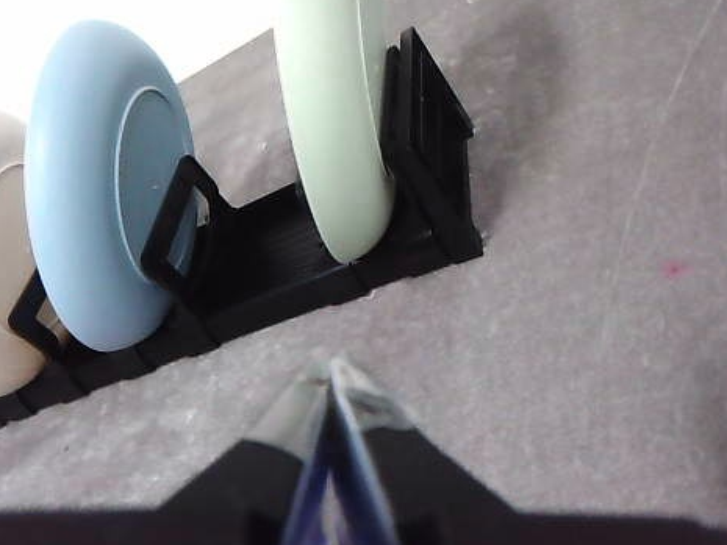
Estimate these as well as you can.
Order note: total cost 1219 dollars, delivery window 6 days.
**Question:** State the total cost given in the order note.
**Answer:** The total cost is 1219 dollars.

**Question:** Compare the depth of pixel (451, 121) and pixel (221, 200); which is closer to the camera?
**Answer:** Pixel (451, 121).

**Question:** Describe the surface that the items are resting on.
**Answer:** They are on a mottled greyish surface with a few marks on it.

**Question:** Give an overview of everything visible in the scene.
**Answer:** A black rack holds several pastel-coloured dishes standing on edge, including a light blue one, a pale green one and a partly visible beige one. The rack sits on a greyish surface with a small pinkish-red spot off to the right. The blurry tips of a gripper show at the bottom of the view.

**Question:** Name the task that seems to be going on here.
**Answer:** Handling dishes in a rack

